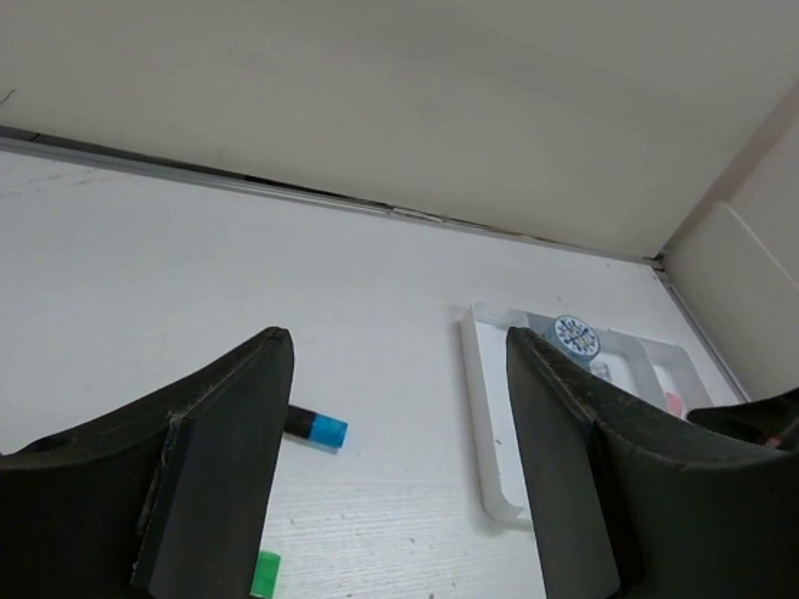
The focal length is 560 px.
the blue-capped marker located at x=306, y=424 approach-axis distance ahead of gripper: 13.3 centimetres
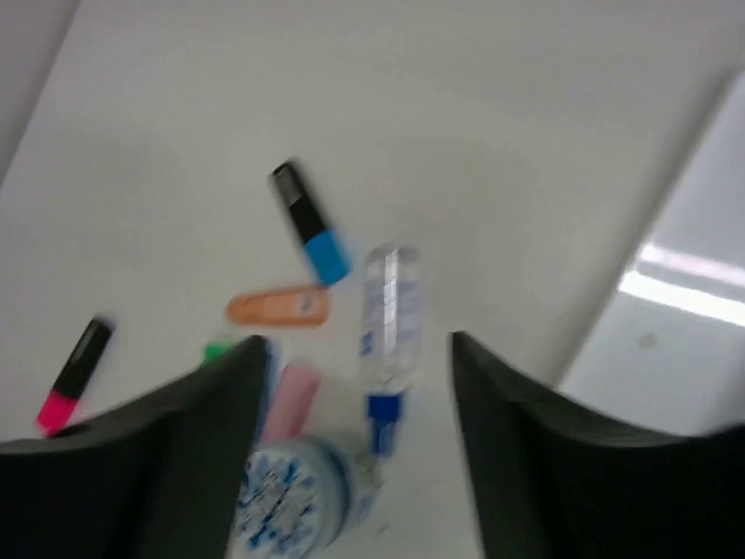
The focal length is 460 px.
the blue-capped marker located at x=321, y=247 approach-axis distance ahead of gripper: 14.5 centimetres
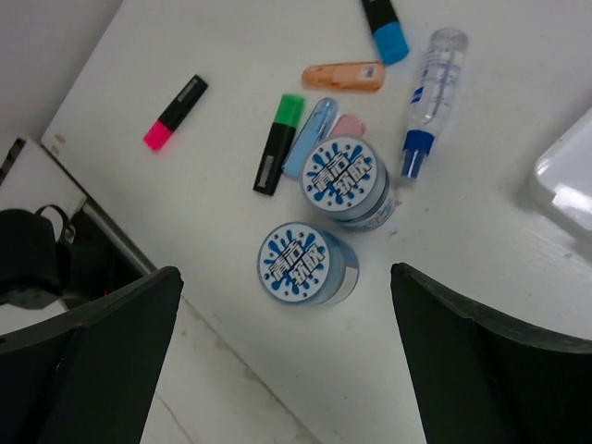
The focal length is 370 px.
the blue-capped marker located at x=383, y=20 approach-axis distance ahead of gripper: 28.4 centimetres
